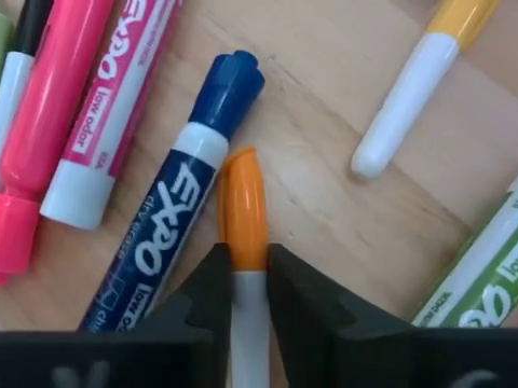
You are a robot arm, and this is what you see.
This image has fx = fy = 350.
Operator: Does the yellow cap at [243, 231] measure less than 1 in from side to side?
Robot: Yes.
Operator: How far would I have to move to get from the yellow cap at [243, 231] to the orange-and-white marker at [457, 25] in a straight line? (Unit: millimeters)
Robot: About 95 mm apart.
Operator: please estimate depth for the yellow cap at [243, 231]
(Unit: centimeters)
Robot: 10.4 cm or so.
